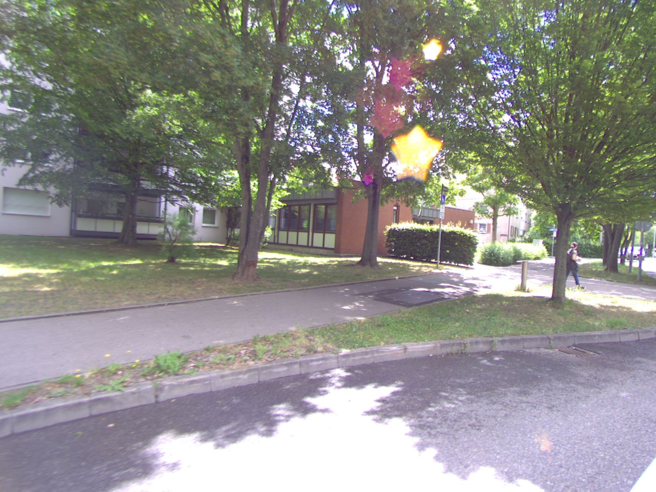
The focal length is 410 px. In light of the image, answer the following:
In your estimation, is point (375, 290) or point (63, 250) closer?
point (375, 290)

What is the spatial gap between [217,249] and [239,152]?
33.3ft

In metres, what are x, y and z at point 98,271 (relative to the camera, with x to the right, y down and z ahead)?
(-5.74, 0.61, 10.63)

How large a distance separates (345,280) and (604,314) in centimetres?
619

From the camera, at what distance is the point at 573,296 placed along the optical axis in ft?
33.9

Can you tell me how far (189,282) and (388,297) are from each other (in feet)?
14.9

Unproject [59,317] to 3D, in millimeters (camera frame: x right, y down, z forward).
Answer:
(-3627, 933, 5786)

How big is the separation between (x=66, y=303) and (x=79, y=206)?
2367 centimetres

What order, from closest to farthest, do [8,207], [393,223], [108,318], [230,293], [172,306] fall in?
[108,318]
[172,306]
[230,293]
[393,223]
[8,207]

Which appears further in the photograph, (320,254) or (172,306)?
(320,254)

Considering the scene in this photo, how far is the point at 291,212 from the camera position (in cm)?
2641

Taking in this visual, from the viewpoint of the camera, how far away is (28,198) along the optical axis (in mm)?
24261

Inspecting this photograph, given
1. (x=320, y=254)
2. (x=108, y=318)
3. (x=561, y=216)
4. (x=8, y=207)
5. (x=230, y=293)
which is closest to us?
(x=108, y=318)

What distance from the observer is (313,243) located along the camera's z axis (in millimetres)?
22762

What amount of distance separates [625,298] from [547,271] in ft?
26.4

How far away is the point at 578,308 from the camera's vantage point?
856 centimetres

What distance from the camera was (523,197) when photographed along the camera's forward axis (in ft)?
34.7

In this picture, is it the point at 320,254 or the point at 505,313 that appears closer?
the point at 505,313

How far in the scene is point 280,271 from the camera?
1314 cm

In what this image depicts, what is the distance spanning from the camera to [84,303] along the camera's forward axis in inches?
269

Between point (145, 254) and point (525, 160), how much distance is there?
44.6 feet

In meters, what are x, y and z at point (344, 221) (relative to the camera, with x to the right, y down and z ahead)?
(0.88, -1.20, 20.83)

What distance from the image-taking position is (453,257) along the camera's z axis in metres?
18.8
